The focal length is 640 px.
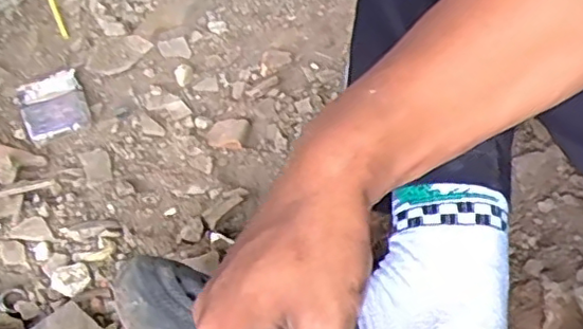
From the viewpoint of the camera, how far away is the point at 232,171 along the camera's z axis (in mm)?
621

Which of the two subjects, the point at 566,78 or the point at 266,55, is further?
the point at 266,55

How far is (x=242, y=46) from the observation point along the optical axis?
785 mm

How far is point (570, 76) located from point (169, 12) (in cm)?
58.6

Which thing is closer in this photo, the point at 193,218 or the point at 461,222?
the point at 461,222

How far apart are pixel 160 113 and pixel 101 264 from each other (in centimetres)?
21.4

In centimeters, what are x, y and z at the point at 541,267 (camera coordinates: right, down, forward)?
(20.2, 8.3, 52.0)

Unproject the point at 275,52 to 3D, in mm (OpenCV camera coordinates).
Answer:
(-19, -133, 761)

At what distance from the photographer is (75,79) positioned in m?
0.71

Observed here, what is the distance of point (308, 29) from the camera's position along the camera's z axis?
80.9cm

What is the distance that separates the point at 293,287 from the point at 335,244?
2.6 centimetres

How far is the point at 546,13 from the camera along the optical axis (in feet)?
0.98

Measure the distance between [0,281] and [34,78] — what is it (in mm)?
288

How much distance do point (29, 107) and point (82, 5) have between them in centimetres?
20.5

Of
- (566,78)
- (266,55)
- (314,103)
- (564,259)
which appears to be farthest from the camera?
(266,55)

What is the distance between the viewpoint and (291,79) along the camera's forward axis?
720 mm

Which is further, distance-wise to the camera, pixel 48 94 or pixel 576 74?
pixel 48 94

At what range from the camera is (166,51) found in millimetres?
768

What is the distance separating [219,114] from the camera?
0.68 metres

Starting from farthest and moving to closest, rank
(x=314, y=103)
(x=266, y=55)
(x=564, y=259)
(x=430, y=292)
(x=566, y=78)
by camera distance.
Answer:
(x=266, y=55) → (x=314, y=103) → (x=564, y=259) → (x=430, y=292) → (x=566, y=78)

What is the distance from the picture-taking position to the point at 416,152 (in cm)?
30.2

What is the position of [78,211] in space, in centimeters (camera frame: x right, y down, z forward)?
(-19.0, 4.2, 57.1)

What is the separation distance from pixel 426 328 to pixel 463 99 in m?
0.16
